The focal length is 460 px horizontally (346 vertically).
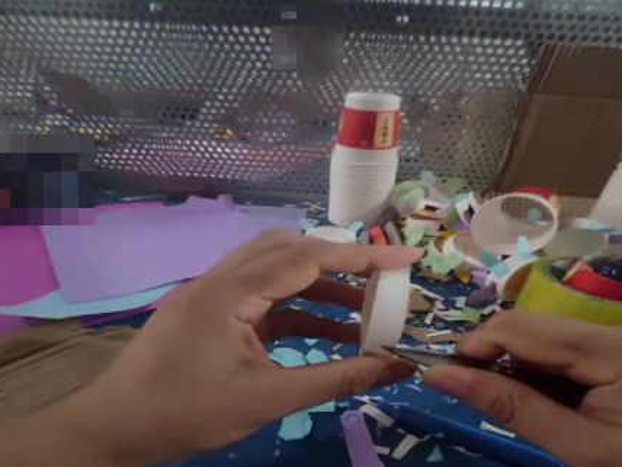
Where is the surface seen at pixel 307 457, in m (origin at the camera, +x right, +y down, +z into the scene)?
(-0.002, 0.155, 0.215)

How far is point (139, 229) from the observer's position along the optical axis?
19.94 inches

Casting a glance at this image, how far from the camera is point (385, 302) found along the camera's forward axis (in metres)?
0.17

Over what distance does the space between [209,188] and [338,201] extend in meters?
0.21

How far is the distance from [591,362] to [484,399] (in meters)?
0.04

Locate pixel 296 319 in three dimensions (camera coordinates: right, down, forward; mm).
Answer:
(-7, 54, 214)

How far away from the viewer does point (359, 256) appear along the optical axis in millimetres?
176

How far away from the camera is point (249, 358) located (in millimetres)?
162

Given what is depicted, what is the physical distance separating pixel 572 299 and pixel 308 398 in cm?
22.8

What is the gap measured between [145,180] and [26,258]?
10.39 inches

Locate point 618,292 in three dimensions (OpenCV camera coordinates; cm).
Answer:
(20.4, 5.1, 29.1)

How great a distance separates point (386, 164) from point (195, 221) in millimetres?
221

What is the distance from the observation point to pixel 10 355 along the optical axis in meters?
0.29

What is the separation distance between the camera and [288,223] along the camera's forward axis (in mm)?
528

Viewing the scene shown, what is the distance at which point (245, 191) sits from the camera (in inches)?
25.50

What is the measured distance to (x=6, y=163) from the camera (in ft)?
1.82

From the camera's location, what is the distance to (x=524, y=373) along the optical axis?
168 mm
